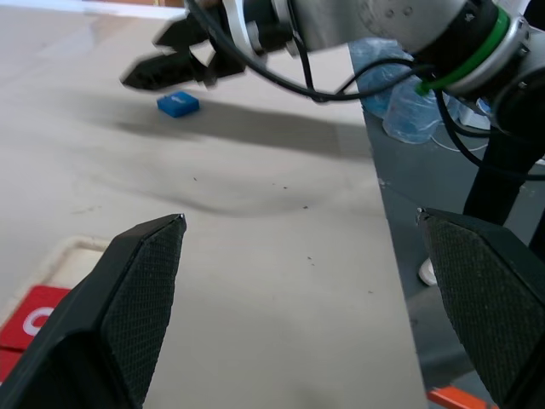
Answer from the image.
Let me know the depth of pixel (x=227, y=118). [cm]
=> Looks like 32.0 centimetres.
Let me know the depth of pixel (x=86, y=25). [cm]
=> Looks like 50.7 centimetres.
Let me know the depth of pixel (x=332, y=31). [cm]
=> Looks like 24.0 centimetres.
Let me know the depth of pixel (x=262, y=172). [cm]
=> Looks like 26.0 centimetres.
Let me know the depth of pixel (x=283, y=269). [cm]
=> Looks like 19.3 centimetres.
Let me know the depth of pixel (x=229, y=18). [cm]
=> Looks like 22.9 centimetres.
